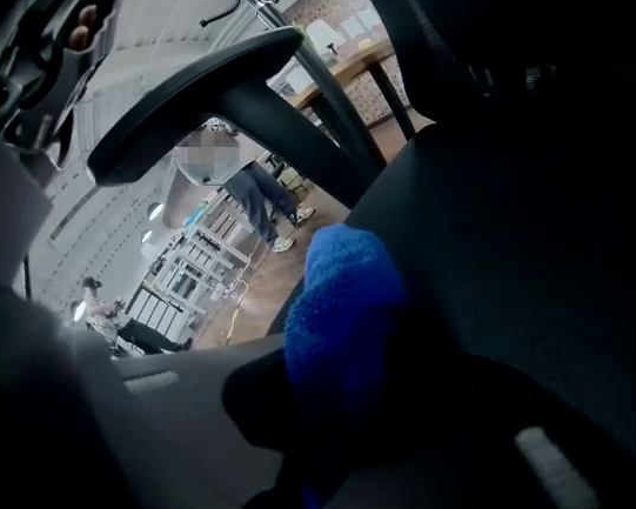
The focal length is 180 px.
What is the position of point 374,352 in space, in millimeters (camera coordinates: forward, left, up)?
(69, -23, -42)

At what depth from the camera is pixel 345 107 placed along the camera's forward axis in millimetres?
365

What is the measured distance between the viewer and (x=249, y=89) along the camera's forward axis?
0.130 meters

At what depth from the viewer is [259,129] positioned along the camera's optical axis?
0.495ft

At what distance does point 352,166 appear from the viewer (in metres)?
0.211

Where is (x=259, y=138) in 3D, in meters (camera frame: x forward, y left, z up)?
(0.155, 0.062, 0.114)

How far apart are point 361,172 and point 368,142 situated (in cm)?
29.2

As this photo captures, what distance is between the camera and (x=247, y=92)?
130mm

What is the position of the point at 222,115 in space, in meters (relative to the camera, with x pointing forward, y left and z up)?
(0.133, 0.095, 0.128)

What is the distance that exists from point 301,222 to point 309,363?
169.3 centimetres

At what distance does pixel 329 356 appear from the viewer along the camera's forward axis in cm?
6.8

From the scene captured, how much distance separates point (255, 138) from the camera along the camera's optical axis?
0.507 feet

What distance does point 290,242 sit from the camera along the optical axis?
4.986 ft

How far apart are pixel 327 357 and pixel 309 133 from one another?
204 mm

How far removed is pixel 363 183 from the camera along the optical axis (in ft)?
0.743

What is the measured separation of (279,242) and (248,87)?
1476mm
